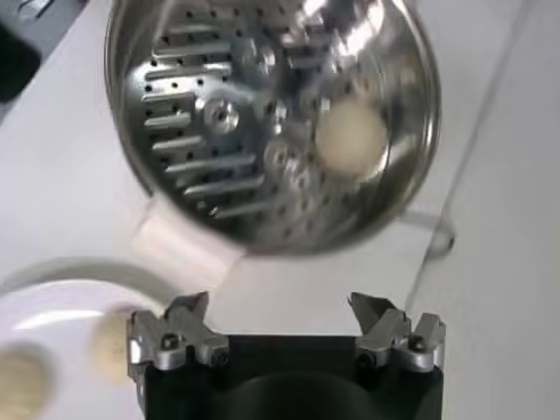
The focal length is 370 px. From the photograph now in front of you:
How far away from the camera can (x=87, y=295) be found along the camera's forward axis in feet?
1.37

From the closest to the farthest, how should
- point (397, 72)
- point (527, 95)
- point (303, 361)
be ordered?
point (303, 361)
point (397, 72)
point (527, 95)

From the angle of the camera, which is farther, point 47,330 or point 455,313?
point 455,313

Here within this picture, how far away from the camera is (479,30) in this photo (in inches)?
26.10

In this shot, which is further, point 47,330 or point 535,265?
point 535,265

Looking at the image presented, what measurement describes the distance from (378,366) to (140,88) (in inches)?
12.16

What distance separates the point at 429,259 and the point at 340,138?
291mm

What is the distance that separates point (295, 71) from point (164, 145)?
0.511 ft

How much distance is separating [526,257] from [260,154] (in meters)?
0.52

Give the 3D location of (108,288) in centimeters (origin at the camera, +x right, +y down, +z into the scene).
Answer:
(-19.9, 9.1, 42.4)

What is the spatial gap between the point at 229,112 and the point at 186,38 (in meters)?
0.08

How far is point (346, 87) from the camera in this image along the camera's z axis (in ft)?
1.30

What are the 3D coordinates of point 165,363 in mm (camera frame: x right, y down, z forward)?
(-43, 58, 138)

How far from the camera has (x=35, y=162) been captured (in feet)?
1.44

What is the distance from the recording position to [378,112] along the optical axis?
1.301 feet

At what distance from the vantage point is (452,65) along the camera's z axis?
63.8cm

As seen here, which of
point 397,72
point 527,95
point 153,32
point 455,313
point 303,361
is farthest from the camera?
point 527,95

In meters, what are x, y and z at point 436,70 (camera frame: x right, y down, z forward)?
(0.144, -0.129, 0.351)

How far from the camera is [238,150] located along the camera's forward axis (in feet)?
1.20

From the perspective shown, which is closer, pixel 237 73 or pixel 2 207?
pixel 237 73

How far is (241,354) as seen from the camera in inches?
6.07

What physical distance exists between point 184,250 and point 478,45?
604 millimetres

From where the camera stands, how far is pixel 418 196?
58.7 cm
